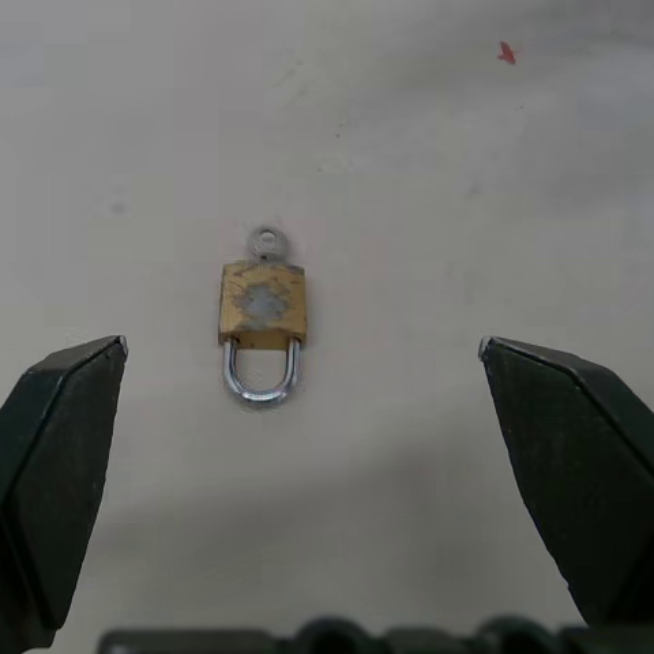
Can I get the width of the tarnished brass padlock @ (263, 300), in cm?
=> approx. 2.3 cm
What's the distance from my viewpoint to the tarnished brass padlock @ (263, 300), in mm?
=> approx. 145 mm
